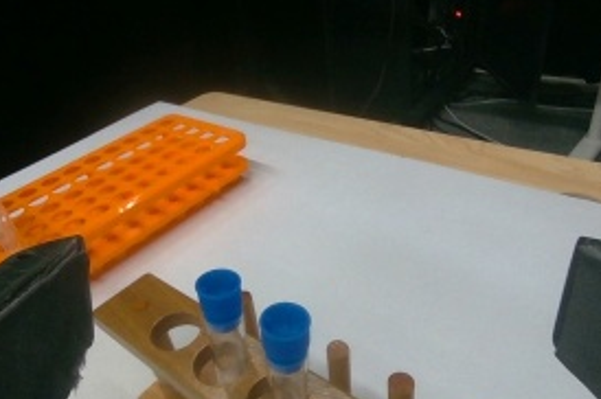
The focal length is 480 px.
Operator: Does a 30 mm opening suffice to grasp the blue cap near (286, 316) across its width? Write 1 for yes and 0 for no.
Robot: 1
Operator: What's the overall length of the blue cap near (286, 316), in mm? Answer in a sentence.
Robot: The real-world length of the blue cap near (286, 316) comes to approximately 21 mm.
Operator: Does the blue cap near (286, 316) or the orange rack sit farther from the camera? Answer in a sentence.
Robot: Looking at the blue cap near (286, 316) and the orange rack, the one further back is the orange rack.
